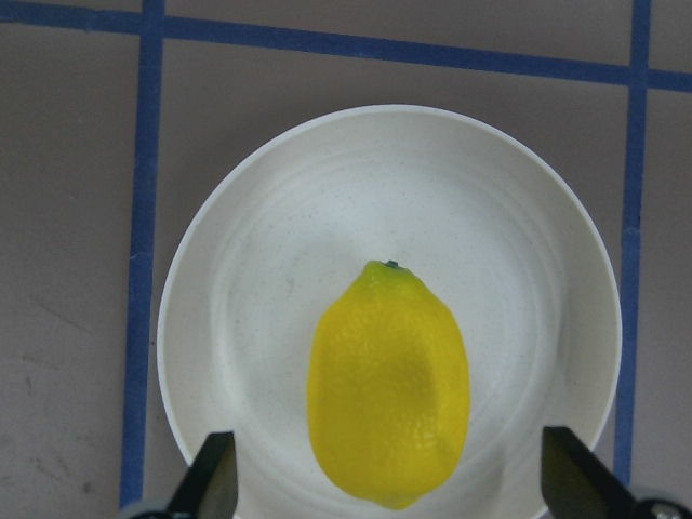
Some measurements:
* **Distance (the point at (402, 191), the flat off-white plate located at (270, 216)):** 60 mm
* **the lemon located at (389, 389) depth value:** 170 mm
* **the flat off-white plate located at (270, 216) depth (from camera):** 219 mm
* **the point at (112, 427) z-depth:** 221 mm
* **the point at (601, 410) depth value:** 222 mm
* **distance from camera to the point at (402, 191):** 228 mm
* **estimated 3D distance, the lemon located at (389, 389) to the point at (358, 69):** 144 mm
